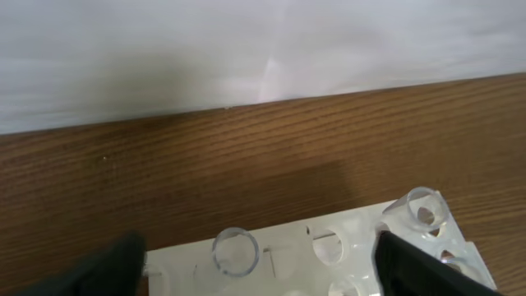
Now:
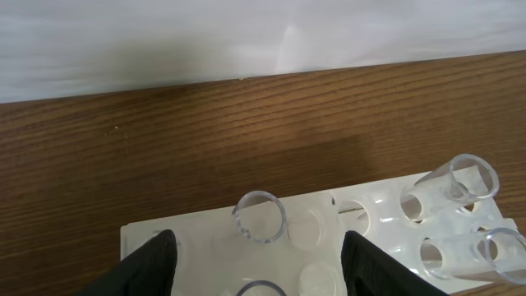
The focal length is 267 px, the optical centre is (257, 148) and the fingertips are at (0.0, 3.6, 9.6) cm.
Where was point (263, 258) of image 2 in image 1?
[242, 289]
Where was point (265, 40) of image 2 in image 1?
[248, 73]
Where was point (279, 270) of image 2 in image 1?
out of view
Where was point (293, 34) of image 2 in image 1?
[275, 67]
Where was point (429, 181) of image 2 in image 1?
[395, 209]
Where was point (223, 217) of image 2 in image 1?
[205, 251]
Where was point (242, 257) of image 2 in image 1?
[223, 289]
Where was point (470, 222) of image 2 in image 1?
[435, 247]
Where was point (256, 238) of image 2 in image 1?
[231, 273]
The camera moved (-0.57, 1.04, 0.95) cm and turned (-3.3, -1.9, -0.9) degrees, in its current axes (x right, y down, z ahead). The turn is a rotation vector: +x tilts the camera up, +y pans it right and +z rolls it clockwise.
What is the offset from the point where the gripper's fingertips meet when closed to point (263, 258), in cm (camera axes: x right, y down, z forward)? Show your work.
In image 1: (242, 289)
Lens distortion: small
Without the rotation = (242, 289) rotated by (3.3, 1.9, 0.9) degrees = (249, 270)
Shift in x = 249 - 263 = -14 px
Pixels from centre = 249 - 257 = -8 px
Depth = (focal length * move right - pixels from centre * move ahead) / shift = (267 * (-0.57) - (-8) * 0.95) / (-14) = (-152.19 - (-7.6)) / (-14) = -144.59 / (-14) = 10.3 cm
Right of the camera = (x - centre x) * depth / focal length = (263 - 257) * 10.3 / 267 = 0.2 cm
Down from the camera = (y - centre y) * depth / focal length = (258 - 148) * 10.3 / 267 = 4.2 cm
Offset = (right, down, depth) - fingertips = (0.2, 4.2, 10.3) - (0.0, 3.6, 9.6) = (0.2, 0.6, 0.7) cm
Between the fingers? yes
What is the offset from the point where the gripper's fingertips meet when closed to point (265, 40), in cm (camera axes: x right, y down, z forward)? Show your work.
In image 1: (248, 73)
Lens distortion: small
Without the rotation = (248, 73) rotated by (3.3, 1.9, 0.9) degrees = (258, 56)
Shift in y = 56 - 40 = 16 px
Pixels from centre = 56 - 148 = -92 px
Depth = (focal length * move down - pixels from centre * move ahead) / shift = (267 * 1.04 - (-92) * 0.95) / 16 = (277.68 - (-87.4)) / 16 = 365.08 / 16 = 22.8 cm
Right of the camera = (x - centre x) * depth / focal length = (265 - 257) * 22.8 / 267 = 0.7 cm
Down from the camera = (y - centre y) * depth / focal length = (40 - 148) * 22.8 / 267 = -9.2 cm
Offset = (right, down, depth) - fingertips = (0.7, -9.2, 22.8) - (0.0, 3.6, 9.6) = (0.7, -12.8, 13.2) cm
Between the fingers? no
